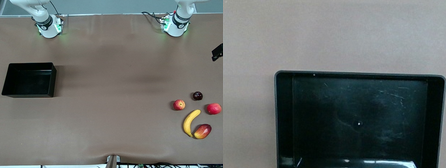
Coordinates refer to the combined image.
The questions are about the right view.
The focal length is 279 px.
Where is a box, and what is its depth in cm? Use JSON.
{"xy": [285, 128], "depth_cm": 59.9}
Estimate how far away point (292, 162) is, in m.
0.636
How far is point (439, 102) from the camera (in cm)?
57.2
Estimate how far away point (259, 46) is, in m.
0.608
